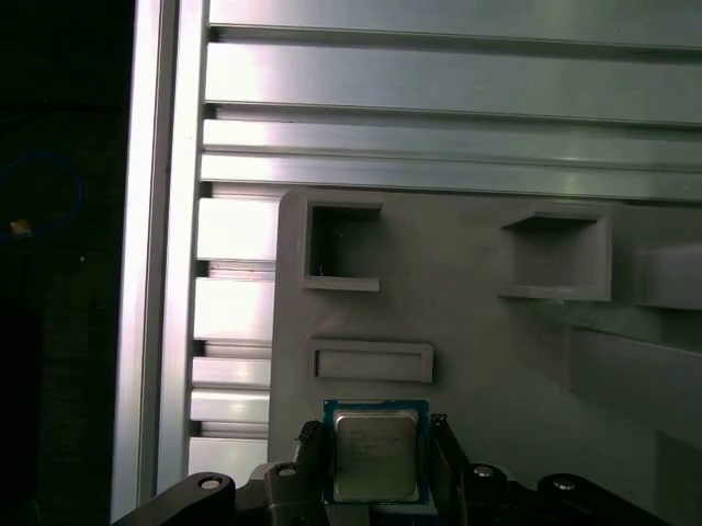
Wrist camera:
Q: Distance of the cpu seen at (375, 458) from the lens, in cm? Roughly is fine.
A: 14
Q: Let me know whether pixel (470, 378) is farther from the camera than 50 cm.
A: Nope.
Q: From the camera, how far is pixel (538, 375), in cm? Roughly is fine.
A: 21
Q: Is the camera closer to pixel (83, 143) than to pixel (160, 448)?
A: Nope.
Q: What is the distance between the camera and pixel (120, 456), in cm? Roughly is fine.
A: 21
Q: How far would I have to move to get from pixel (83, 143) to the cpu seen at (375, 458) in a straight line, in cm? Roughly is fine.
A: 121
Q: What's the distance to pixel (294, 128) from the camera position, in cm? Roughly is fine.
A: 22
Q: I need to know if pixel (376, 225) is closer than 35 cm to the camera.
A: Yep.
